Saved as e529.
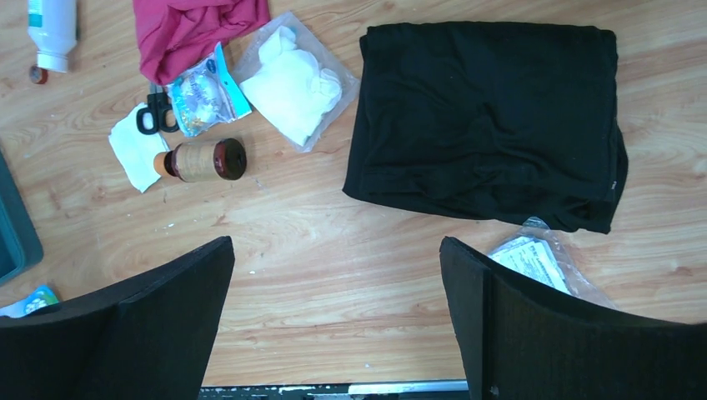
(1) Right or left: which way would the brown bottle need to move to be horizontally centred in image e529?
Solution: Right.
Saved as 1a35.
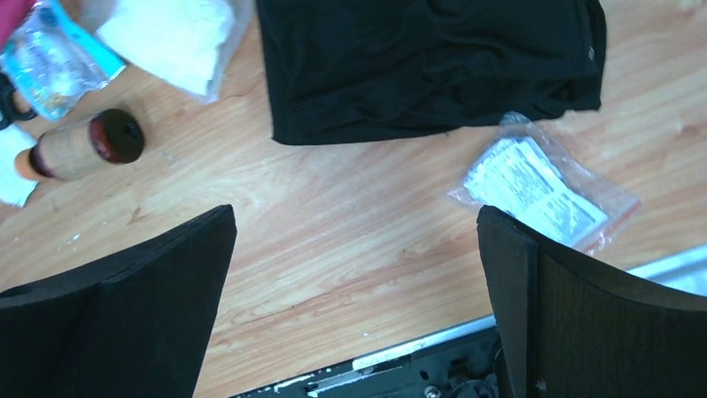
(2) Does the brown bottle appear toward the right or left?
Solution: Left.
